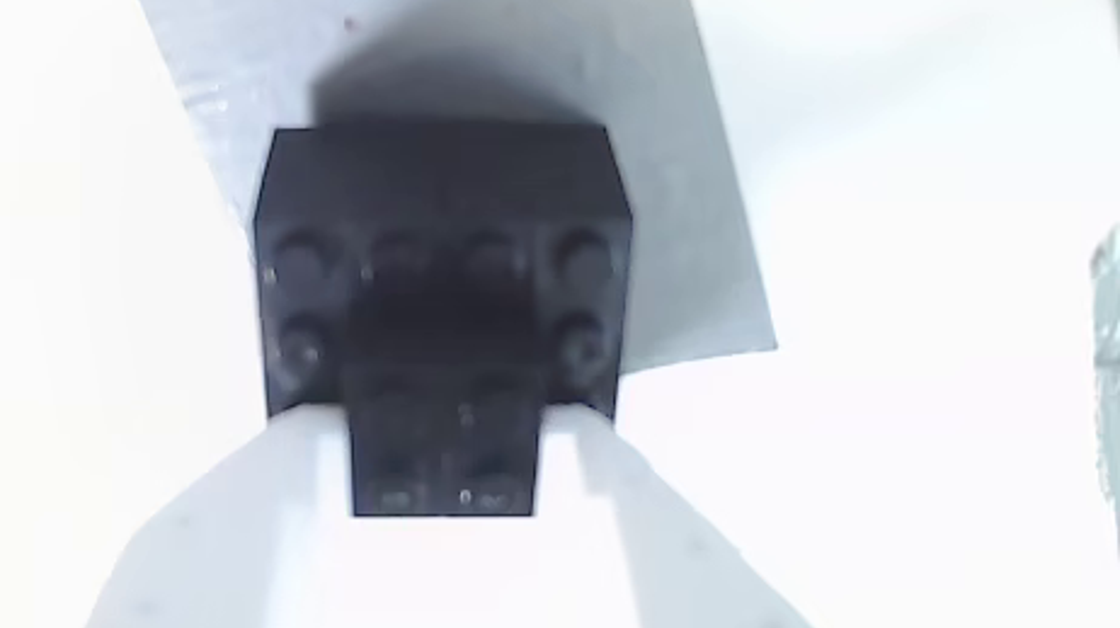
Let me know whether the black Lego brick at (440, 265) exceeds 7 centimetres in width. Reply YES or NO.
NO

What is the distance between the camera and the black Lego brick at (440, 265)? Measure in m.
Looks like 0.11 metres.

